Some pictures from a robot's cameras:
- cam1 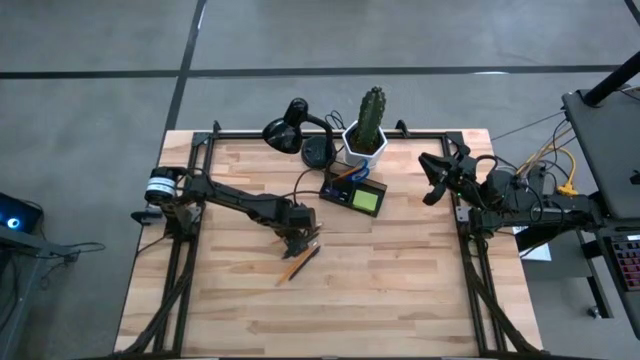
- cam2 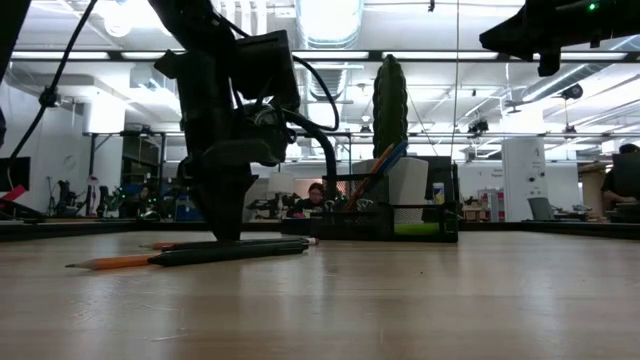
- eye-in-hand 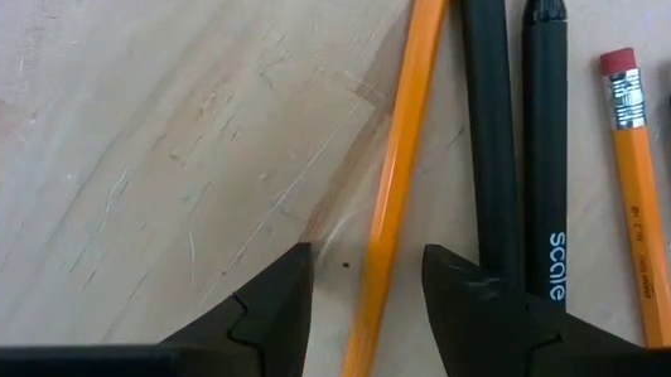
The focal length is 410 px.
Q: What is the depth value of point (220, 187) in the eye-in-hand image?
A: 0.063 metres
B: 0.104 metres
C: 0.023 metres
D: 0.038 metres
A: B
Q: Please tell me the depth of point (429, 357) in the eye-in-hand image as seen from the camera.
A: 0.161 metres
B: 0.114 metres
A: B
